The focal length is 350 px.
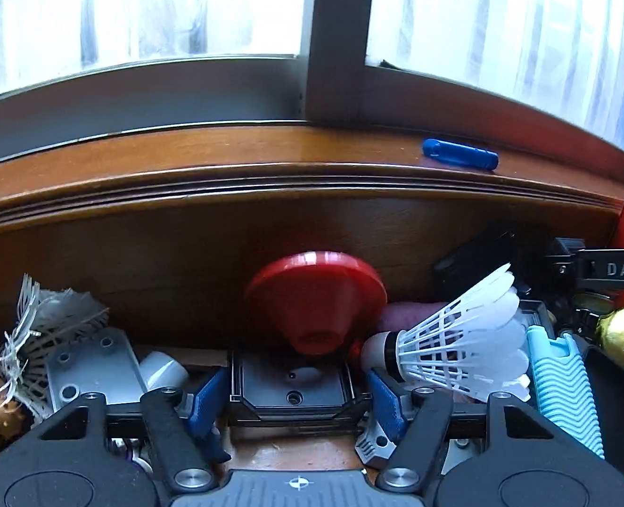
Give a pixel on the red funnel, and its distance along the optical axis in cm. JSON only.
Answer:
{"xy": [315, 297], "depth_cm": 14.7}

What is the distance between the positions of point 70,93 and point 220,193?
186 millimetres

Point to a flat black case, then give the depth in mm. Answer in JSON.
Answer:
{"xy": [293, 388], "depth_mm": 149}

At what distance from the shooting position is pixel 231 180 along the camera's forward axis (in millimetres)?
152

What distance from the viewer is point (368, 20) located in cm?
21.0

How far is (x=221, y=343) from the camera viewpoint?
0.18 metres

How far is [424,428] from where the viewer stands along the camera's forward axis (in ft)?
0.25

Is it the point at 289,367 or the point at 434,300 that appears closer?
the point at 289,367

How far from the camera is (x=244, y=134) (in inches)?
8.19

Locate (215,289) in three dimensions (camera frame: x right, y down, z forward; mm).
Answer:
(-47, 17, 169)

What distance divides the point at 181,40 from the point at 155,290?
28.6cm

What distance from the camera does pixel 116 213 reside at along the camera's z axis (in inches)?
5.28

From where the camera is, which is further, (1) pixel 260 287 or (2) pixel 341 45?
(2) pixel 341 45

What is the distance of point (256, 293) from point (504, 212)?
0.531 ft

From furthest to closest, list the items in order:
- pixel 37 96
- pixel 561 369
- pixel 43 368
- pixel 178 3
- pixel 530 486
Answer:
pixel 178 3, pixel 37 96, pixel 561 369, pixel 43 368, pixel 530 486

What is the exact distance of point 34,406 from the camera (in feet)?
0.33

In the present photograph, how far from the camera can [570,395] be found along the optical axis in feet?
0.41

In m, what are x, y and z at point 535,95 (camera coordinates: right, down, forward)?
(0.363, -0.266, 0.448)

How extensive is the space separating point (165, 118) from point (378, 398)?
239 mm
